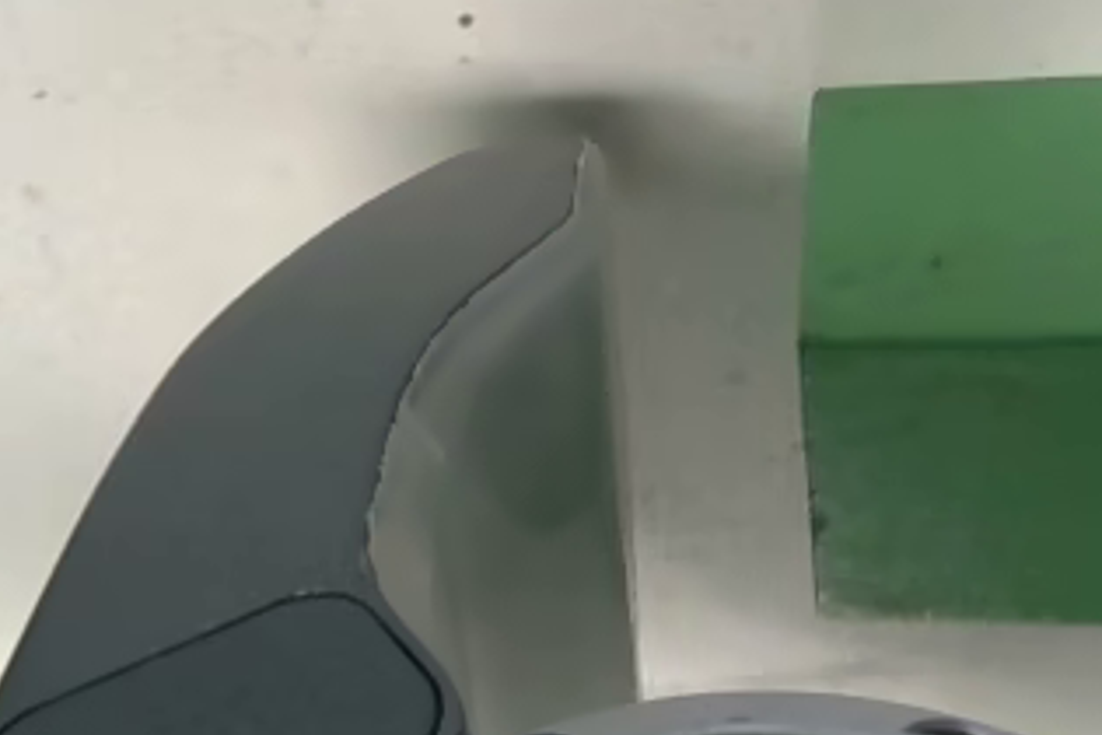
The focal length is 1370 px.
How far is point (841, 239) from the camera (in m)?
0.125
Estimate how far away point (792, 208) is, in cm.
15.6
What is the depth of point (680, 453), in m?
0.185
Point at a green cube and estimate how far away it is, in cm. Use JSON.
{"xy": [1044, 292], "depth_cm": 11.5}
